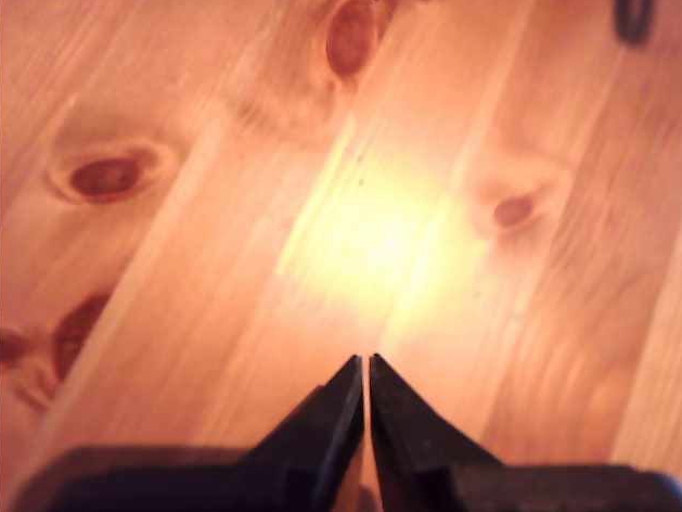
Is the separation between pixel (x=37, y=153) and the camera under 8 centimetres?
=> no
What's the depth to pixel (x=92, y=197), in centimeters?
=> 18.0
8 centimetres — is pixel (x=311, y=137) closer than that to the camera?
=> no
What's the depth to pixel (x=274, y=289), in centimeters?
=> 17.9
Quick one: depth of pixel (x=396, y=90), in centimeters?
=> 19.8
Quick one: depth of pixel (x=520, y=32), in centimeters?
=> 20.7
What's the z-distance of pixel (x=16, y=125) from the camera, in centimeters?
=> 18.4
